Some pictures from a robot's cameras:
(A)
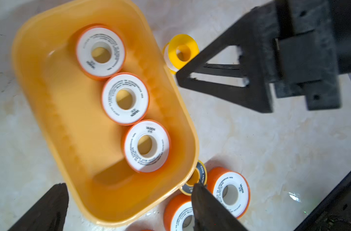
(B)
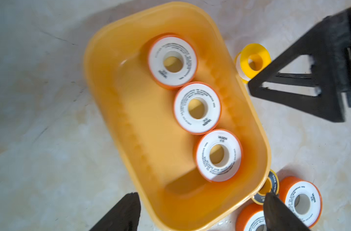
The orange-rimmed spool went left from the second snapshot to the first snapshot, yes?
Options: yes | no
yes
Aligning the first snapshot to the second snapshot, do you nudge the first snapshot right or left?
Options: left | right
right
